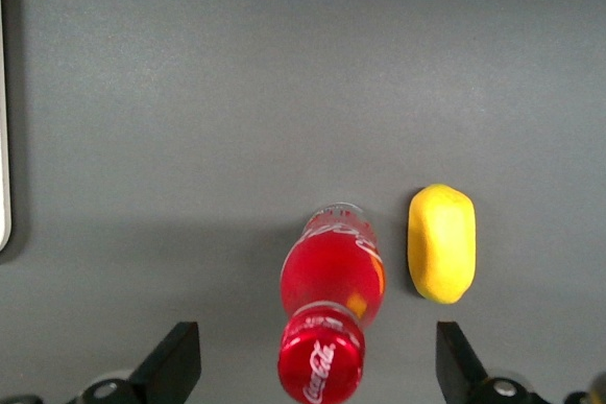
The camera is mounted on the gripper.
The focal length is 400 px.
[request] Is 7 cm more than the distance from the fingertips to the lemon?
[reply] no
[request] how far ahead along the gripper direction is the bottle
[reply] approx. 1.4 cm
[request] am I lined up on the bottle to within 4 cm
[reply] yes
